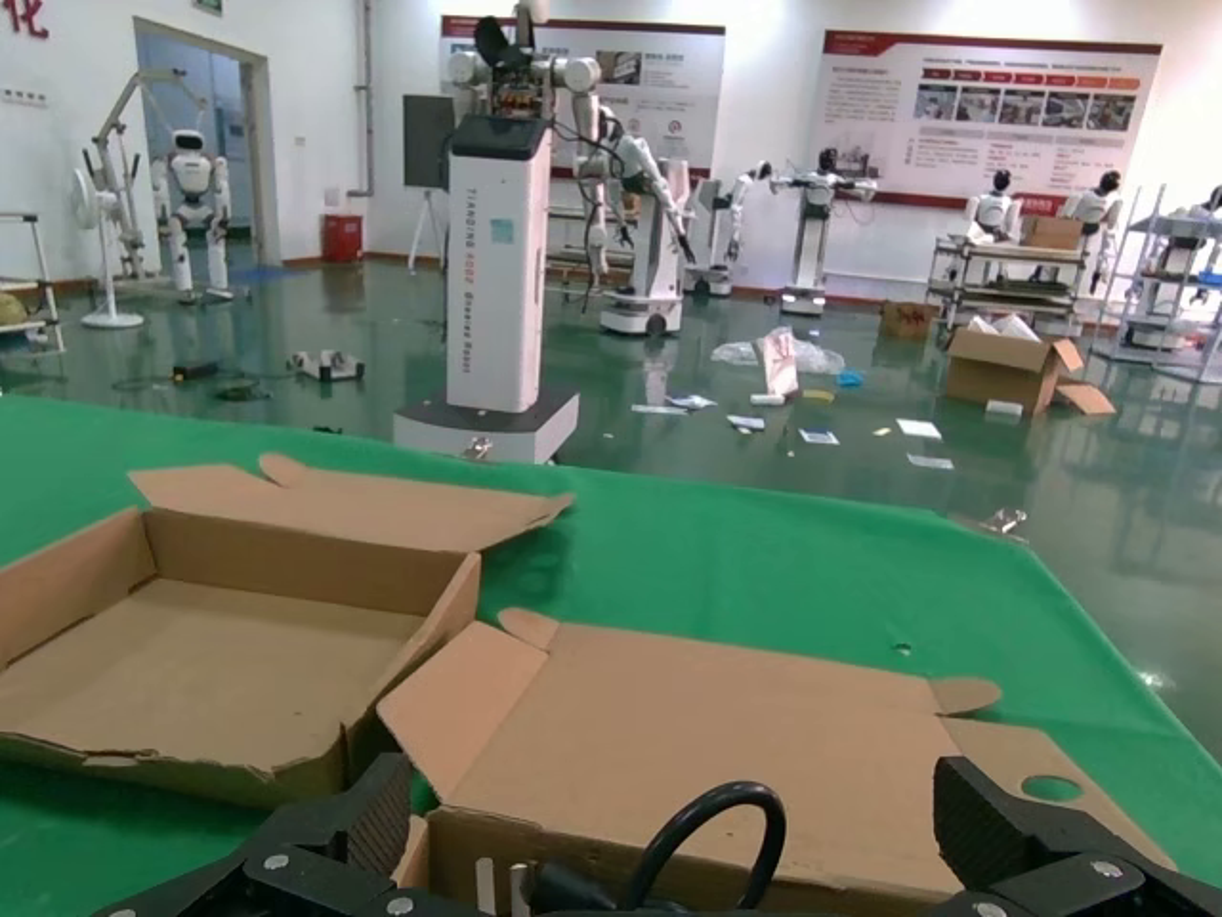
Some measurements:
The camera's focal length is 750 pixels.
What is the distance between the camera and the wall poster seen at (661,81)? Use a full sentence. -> In camera coordinates, the wall poster seen at (661,81) has a depth of 645.7 cm.
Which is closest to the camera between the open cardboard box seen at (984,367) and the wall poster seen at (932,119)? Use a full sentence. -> Checking the open cardboard box seen at (984,367) against the wall poster seen at (932,119), the one with less depth is the open cardboard box.
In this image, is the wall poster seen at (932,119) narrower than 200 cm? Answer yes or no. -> yes
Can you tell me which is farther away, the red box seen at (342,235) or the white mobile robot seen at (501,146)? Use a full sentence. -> Of the red box seen at (342,235) and the white mobile robot seen at (501,146), the one with the larger depth is the red box.
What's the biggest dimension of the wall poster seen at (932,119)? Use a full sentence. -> Lengthwise, the wall poster seen at (932,119) comes in at around 259.7 cm.
